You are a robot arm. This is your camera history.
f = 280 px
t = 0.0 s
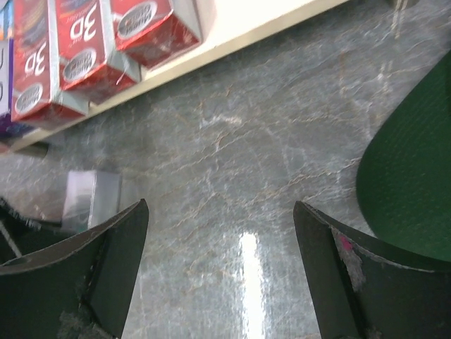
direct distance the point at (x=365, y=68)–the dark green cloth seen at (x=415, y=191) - 11.2 cm.
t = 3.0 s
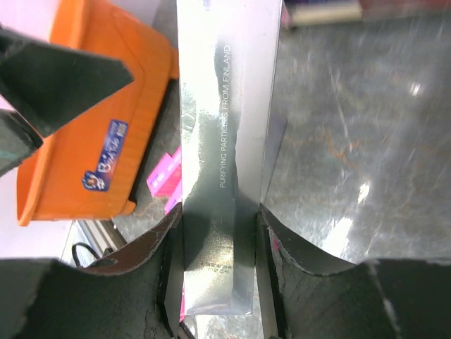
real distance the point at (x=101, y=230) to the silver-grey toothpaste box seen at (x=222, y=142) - 57.4 cm.
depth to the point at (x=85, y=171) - 41.7 cm.
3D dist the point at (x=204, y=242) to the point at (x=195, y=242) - 0.4 cm.
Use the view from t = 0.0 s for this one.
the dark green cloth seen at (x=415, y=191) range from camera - 17.4 cm.
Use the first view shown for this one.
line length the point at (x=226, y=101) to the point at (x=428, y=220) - 19.4 cm.
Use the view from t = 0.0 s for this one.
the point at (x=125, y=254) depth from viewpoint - 11.4 cm.
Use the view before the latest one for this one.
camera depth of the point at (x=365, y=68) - 22.8 cm.
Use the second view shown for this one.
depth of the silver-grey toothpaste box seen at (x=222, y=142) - 11.3 cm.
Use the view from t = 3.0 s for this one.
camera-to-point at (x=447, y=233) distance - 20.9 cm.
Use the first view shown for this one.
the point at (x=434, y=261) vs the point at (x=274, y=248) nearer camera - The point at (x=434, y=261).
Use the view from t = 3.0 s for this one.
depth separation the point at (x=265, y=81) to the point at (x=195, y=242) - 2.2 cm.
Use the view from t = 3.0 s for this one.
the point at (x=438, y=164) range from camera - 21.8 cm.
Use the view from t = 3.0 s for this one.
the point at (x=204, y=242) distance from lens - 12.7 cm.
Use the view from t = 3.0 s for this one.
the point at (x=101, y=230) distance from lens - 60.1 cm.
